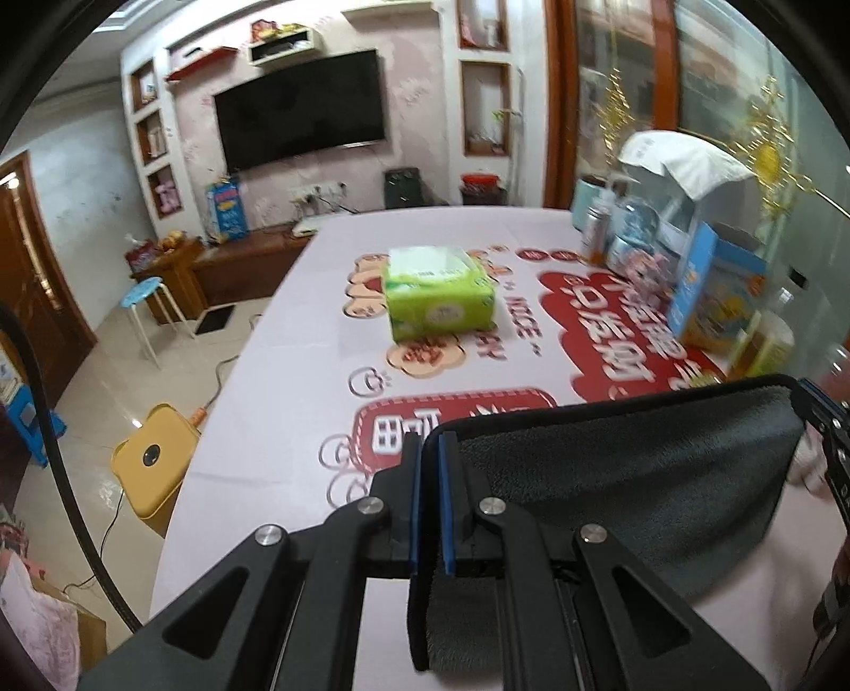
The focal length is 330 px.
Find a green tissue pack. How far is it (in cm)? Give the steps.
Position in the image: (435, 288)
Edge pixels: (385, 296), (493, 282)
Span in the image = sqrt((493 - 385)^2 + (296 - 282)^2) = 109 px
True span: about 13.8 cm
Depth = focal length * true span / span in the image = 330 * 13.8 / 109 = 41.8 cm
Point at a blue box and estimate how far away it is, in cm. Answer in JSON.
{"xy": [700, 322], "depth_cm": 34.9}
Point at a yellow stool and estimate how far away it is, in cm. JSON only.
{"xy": [152, 461], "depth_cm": 61.0}
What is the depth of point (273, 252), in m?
1.759
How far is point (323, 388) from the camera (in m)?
0.368
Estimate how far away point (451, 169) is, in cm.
175.2
